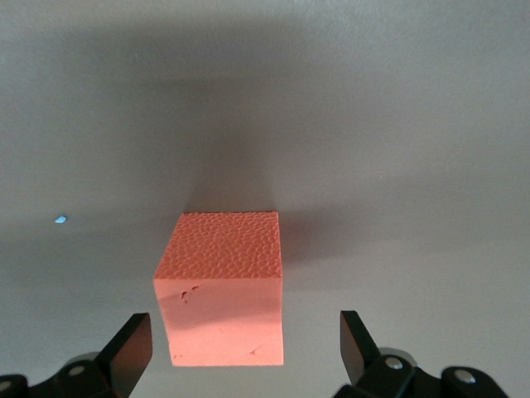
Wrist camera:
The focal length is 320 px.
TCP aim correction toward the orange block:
Left 1.3 cm, up 2.4 cm.
